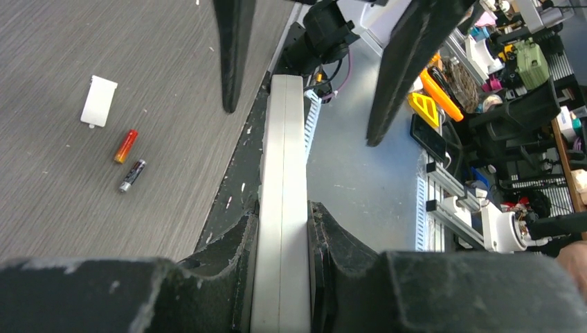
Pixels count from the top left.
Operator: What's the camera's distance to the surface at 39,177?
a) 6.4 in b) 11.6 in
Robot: b
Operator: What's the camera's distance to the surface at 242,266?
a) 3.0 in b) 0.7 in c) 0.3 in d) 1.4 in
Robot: a
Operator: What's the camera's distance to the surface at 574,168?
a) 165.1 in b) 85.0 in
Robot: b
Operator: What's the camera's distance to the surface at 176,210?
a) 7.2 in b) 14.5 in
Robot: b
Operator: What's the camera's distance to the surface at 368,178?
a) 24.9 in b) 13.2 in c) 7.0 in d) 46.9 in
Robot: a
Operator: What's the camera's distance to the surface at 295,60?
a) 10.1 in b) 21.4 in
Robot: b
